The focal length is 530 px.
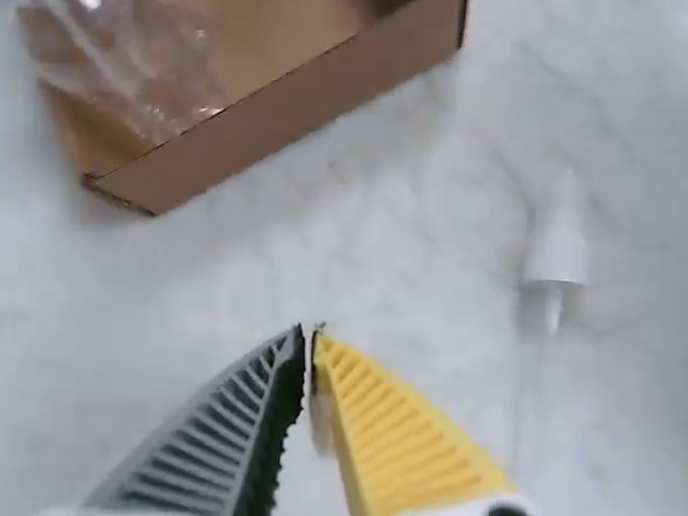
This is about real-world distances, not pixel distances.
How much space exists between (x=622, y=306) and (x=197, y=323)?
0.551 feet

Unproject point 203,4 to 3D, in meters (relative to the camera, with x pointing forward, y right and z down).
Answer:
(0.263, -0.070, -0.125)

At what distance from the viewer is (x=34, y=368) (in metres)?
0.23

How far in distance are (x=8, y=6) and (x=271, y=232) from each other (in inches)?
8.19

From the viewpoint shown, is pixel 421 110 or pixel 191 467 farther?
pixel 421 110

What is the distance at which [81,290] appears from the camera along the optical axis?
0.24 metres

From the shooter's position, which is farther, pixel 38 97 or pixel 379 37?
pixel 38 97

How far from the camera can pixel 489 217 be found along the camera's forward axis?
21.5 cm

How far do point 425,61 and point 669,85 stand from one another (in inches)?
3.88

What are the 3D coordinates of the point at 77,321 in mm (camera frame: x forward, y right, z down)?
(236, -118, 28)

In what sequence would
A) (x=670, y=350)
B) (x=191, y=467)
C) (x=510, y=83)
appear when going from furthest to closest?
(x=510, y=83)
(x=670, y=350)
(x=191, y=467)

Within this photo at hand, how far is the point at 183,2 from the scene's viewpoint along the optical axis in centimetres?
26.4

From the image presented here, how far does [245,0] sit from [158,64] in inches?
2.10

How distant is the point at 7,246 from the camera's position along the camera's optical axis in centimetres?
25.1

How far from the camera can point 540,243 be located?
209mm

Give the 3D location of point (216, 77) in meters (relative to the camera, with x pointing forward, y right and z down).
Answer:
(0.251, -0.060, -0.085)

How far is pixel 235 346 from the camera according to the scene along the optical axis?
22.1 centimetres

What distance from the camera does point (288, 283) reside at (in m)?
0.22

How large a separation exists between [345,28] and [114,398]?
0.20 meters

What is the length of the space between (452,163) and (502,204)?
0.088 ft

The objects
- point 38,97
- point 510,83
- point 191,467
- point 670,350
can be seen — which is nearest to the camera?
point 191,467

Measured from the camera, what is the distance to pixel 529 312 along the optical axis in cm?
20.4
